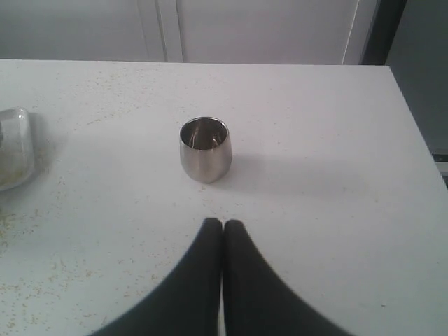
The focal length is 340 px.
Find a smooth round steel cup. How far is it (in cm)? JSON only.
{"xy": [206, 164], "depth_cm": 46.3}
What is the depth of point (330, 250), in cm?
42.1
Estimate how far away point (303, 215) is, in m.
0.458
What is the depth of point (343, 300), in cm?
38.0
